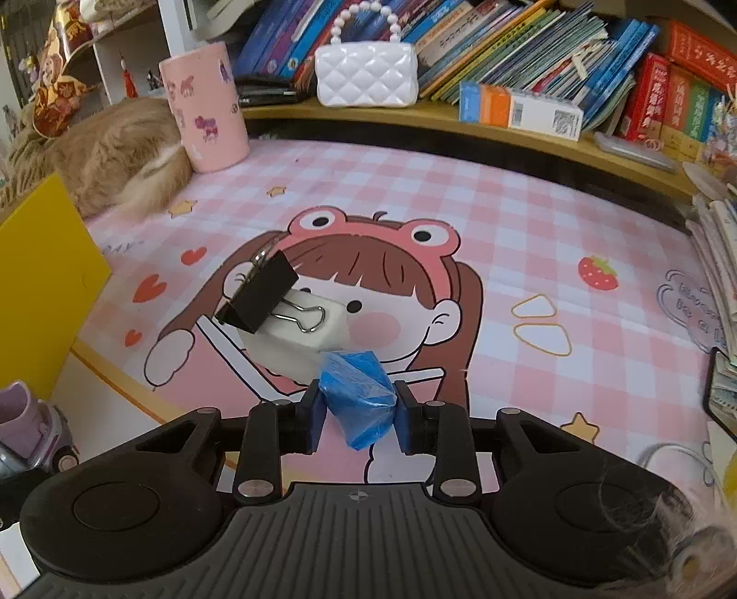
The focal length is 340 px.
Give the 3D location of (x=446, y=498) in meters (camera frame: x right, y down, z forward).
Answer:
(0.017, 0.035, 0.055)

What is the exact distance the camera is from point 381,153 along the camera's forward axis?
1.209 feet

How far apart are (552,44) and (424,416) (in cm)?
43.0

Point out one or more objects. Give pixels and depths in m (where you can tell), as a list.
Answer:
- black binder clip (260, 292): 0.160 m
- pink checked mat (529, 230): 0.260 m
- white block (299, 341): 0.154 m
- toy car (32, 428)

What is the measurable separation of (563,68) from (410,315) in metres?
0.364

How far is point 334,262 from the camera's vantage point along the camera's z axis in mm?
248

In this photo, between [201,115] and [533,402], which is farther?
[201,115]

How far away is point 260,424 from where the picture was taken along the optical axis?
8.1 cm

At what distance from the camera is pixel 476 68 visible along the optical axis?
1.076 ft

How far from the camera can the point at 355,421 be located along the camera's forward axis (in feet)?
0.382

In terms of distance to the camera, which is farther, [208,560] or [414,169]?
[414,169]

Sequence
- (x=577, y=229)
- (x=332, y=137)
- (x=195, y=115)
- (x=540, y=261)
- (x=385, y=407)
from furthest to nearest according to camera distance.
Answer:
(x=332, y=137) → (x=195, y=115) → (x=577, y=229) → (x=540, y=261) → (x=385, y=407)

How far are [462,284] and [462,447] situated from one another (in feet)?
0.550

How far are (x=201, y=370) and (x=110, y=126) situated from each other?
0.425m

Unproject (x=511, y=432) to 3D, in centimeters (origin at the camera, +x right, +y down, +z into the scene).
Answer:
(3.8, 3.1, 7.5)

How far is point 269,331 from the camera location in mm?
158

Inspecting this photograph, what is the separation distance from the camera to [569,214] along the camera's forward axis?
0.275 meters

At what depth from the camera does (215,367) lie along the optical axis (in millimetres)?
195
